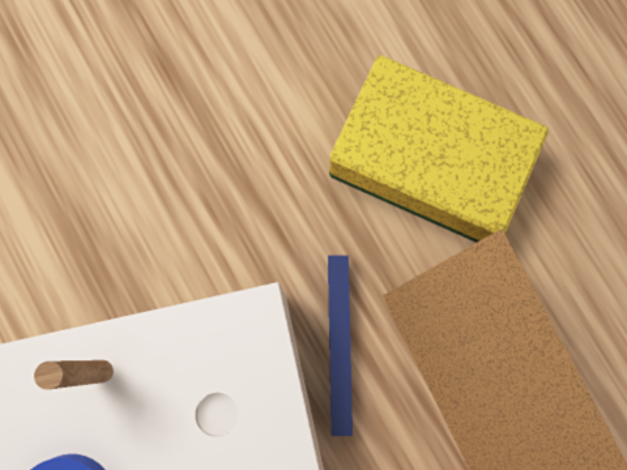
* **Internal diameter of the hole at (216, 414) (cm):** 2.0cm
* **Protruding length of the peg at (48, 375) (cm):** 5.4cm
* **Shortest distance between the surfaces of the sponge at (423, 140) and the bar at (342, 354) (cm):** 3.9cm
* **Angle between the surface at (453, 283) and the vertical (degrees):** 31 degrees
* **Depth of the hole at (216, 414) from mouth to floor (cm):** 0.5cm
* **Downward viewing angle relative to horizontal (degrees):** 78 degrees
